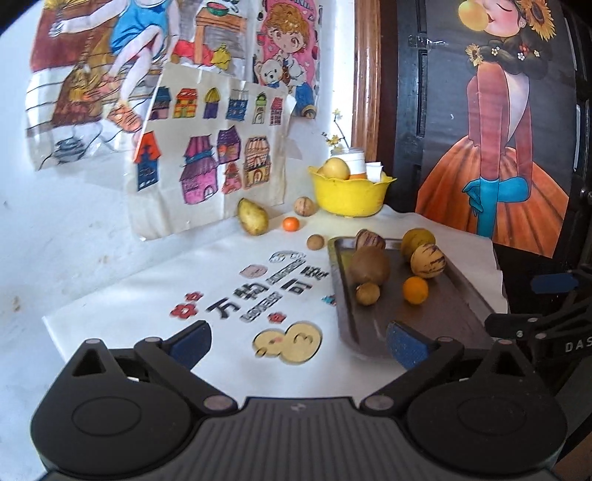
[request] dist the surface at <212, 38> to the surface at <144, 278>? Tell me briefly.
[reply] Estimated: 39.1 cm.
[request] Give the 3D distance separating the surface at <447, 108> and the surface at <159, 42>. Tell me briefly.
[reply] Roughly 83.9 cm in a straight line.
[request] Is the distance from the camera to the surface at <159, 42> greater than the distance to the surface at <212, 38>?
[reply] no
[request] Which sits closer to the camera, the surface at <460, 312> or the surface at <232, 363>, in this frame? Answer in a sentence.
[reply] The surface at <232, 363> is in front.
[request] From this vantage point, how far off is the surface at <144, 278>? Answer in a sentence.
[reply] It's roughly 33.9 cm from the lens.
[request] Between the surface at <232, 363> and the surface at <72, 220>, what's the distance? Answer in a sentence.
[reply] The distance is about 26.2 cm.
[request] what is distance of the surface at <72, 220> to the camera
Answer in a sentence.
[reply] I'd estimate 25.2 cm.
